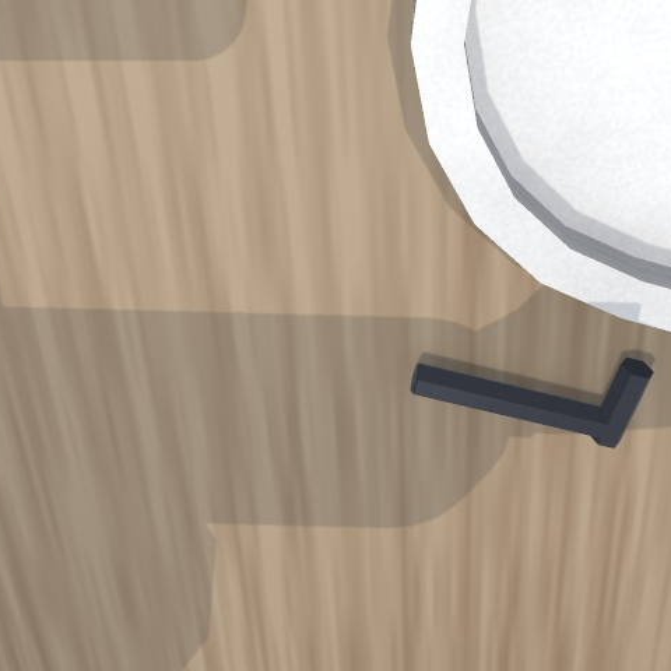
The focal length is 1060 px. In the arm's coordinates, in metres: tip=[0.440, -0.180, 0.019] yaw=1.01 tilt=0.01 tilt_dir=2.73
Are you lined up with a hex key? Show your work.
Hex key: pixel (543, 404)
Going straight down, the gripper lands at: (420, 150)
Error right in the picture ≈ 0.023 m
Error up in the picture ≈ -0.046 m
Picture right, in the arm's axes = (cos(yaw), sin(yaw)) = (cos(1.01), sin(1.01)) = (0.532, 0.847)
Picture up, in the arm's axes = (-sin(yaw), cos(yaw)) = (-0.847, 0.532)
Move = error right × picture right + error up × picture up = 0.023 × (0.532, 0.847) + (-0.046) × (-0.847, 0.532) = (0.051, -0.005) m
Goal = tip + move = (0.440, -0.180) + (0.051, -0.005) = (0.491, -0.185) m
Length of the move = √(0.051² + (-0.005)²) = 0.051 m
Lined up (within 0.02 m)? 0.051 ≥ 0.02, so no
